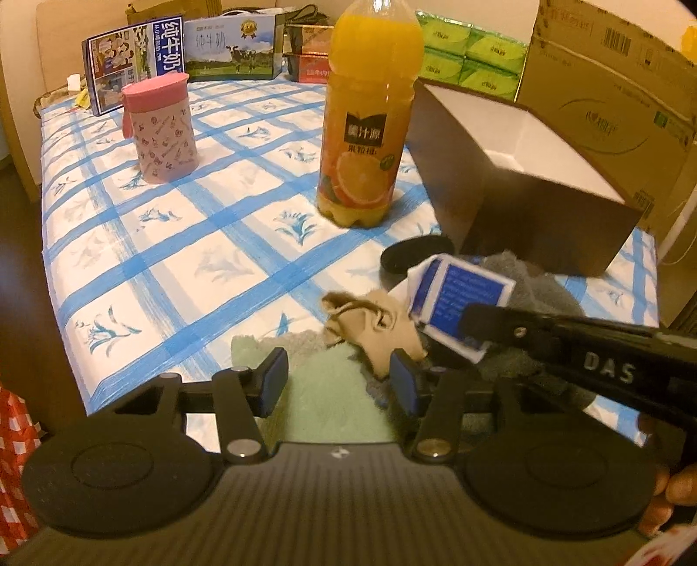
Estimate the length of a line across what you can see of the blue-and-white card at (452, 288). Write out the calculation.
Actual size ≈ 5.1 cm
Edges: (430, 337), (466, 260)
Size in the image = √((466 - 430)² + (337 - 260)²) = 85 px
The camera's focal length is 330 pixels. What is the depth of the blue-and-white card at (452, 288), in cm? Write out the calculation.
Distance from the camera = focal length × actual size / size in the image = 330 × 5.1 / 85 = 19.8 cm
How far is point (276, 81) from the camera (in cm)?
76.9
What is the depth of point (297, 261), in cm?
30.3
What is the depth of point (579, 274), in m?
0.332
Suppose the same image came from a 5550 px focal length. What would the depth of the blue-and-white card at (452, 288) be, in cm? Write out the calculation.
Distance from the camera = focal length × actual size / size in the image = 5550 × 5.1 / 85 = 333.0 cm
